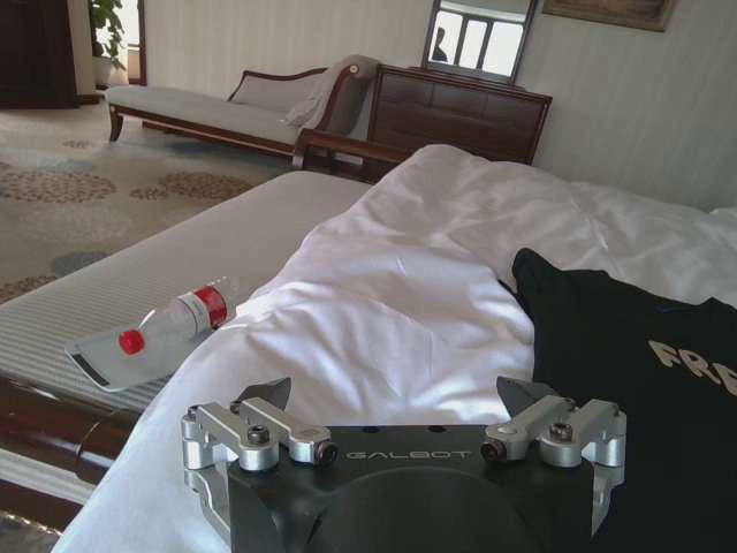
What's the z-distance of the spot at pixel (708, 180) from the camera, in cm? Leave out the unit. 327.3
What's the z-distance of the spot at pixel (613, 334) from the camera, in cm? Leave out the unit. 52.8
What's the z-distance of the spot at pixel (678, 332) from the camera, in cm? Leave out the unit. 58.1
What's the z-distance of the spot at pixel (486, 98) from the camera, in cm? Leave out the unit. 295.1
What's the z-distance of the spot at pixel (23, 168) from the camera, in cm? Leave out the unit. 257.7
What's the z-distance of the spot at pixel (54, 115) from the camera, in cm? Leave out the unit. 377.5
